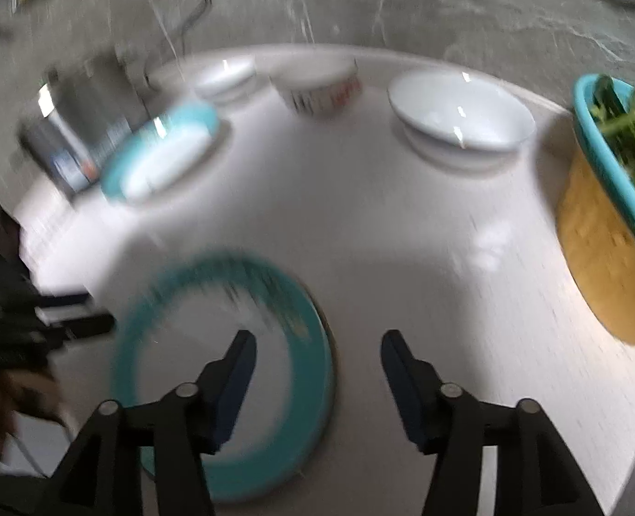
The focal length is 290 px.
[INFO] smaller white bowl position in the image: x=223, y=75
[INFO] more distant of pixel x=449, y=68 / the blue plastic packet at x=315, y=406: can't see any blue plastic packet
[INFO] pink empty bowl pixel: not in the image
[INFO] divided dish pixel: no divided dish in view
[INFO] pixel x=173, y=256 depth estimate: 26.8 cm
